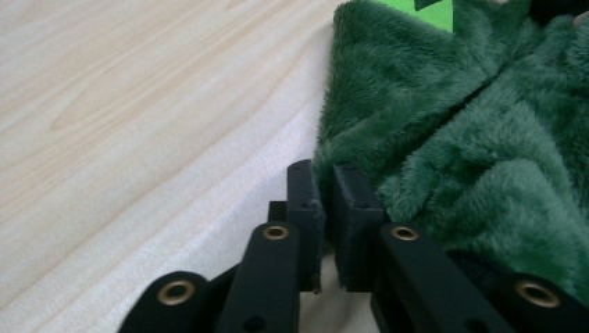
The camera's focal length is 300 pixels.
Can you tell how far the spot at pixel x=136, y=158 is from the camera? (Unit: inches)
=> 4.7 inches.
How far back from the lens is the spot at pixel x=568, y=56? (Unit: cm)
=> 11.1 centimetres.
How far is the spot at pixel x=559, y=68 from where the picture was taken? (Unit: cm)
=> 10.7 centimetres.
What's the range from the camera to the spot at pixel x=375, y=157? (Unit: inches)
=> 3.9 inches.
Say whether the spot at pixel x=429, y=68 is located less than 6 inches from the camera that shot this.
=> Yep.
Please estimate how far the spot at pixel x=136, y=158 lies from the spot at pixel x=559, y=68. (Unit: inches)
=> 6.4 inches.
